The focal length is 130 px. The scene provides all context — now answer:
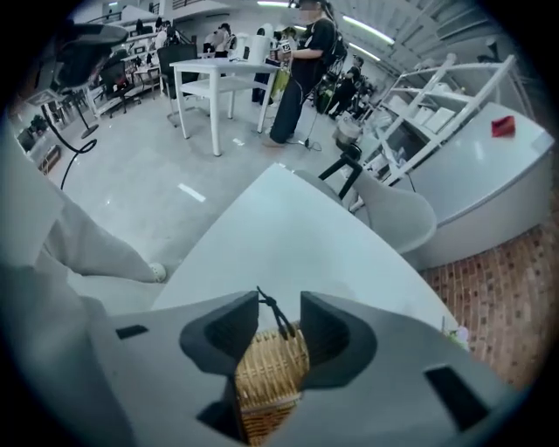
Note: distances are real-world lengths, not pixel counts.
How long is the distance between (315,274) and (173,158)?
156.6 cm

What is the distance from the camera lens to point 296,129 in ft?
5.895

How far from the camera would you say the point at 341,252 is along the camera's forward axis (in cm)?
17.8

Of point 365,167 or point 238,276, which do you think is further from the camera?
point 365,167

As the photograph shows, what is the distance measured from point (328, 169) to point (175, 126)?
6.312 feet

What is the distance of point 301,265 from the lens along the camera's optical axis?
15.4 centimetres

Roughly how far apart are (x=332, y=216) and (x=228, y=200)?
37.74 inches

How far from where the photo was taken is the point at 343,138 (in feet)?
5.844

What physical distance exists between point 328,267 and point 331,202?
4.23 inches

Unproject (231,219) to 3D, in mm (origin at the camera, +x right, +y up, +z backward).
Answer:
(-58, 8, -152)

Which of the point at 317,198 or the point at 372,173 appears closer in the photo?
the point at 317,198

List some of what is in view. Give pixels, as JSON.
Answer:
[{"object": "lid", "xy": [265, 372]}]

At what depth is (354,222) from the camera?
211mm

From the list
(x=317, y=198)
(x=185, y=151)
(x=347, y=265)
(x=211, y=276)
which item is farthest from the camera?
(x=185, y=151)

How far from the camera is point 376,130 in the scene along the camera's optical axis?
158.7cm

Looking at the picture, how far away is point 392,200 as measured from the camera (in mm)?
475

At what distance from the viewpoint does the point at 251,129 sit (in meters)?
1.477

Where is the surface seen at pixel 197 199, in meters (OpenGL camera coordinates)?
(-0.650, 0.208, -0.932)
